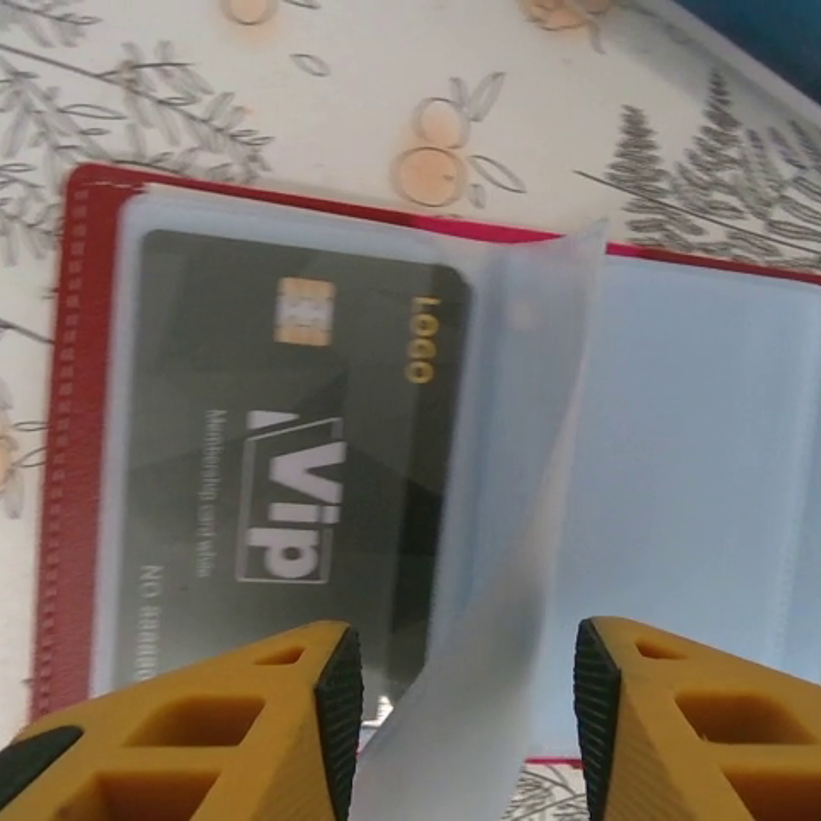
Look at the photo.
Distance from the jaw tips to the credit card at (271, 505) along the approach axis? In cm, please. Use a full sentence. The forward distance from the fingertips along the gripper's pointing direction to the credit card at (271, 505) is 4 centimetres.
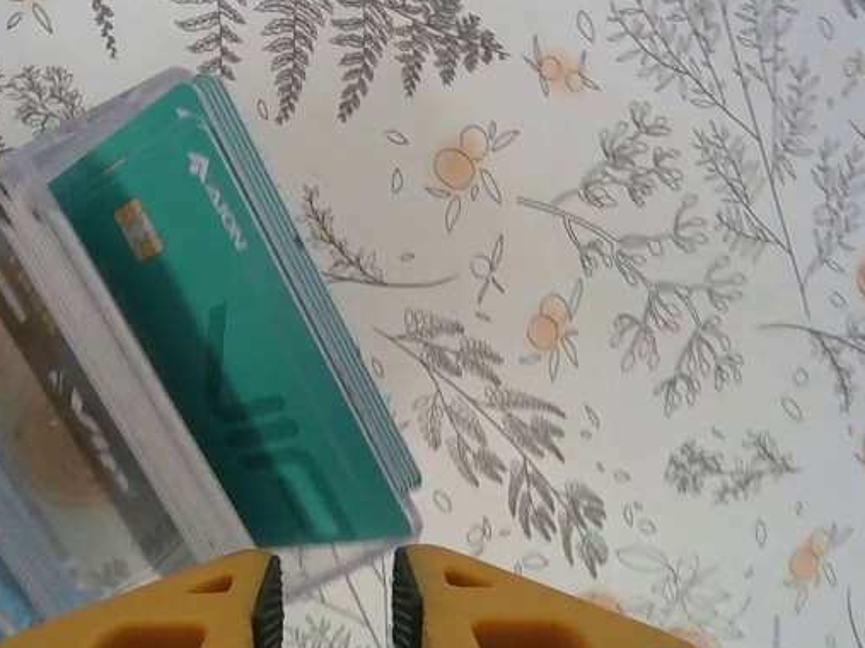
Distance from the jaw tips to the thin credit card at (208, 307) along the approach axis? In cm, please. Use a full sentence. The forward distance from the fingertips along the gripper's pointing direction to the thin credit card at (208, 307) is 5 centimetres.
